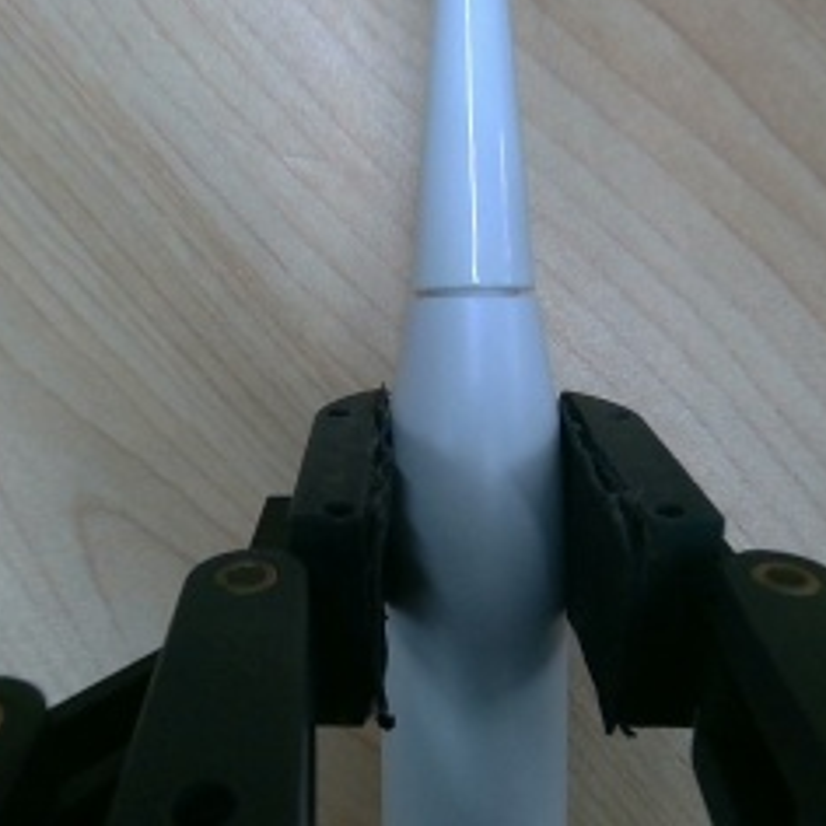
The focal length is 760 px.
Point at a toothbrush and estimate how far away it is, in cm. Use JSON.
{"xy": [477, 677], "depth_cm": 9.0}
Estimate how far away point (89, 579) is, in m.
0.121
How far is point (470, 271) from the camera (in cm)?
8.7
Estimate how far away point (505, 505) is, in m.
0.089
